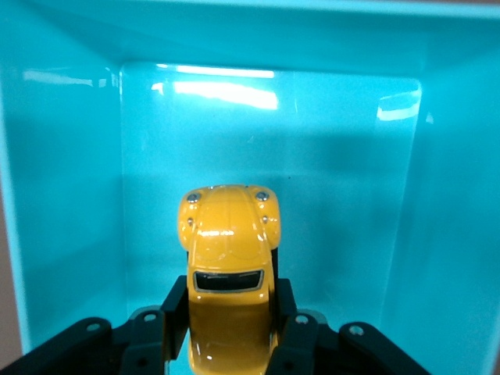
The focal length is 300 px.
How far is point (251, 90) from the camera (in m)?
0.221
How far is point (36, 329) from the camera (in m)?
0.165
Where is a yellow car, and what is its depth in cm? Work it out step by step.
Pixel: (230, 226)
Opposite edges: (187, 280), (273, 280)
Size in pixels = 273 − 187 = 86 px
Actual size ≈ 3.8 cm
Distance from the camera = focal length × actual size ÷ size in pixels = 300 × 3.8 ÷ 86 = 13.3 cm
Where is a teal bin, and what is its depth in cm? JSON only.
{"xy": [356, 108], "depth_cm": 22.1}
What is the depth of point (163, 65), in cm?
21.8
